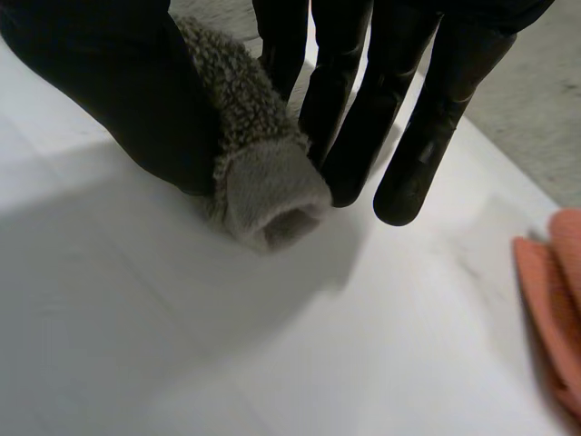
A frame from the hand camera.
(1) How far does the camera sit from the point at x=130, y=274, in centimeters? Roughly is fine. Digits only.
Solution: 10
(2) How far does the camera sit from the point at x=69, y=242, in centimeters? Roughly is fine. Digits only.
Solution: 9
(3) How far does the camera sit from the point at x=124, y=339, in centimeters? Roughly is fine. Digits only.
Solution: 8
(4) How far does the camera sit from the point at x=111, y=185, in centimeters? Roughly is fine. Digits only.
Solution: 11
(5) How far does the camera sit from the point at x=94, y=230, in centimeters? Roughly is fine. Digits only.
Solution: 10
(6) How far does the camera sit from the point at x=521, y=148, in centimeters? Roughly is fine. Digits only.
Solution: 50
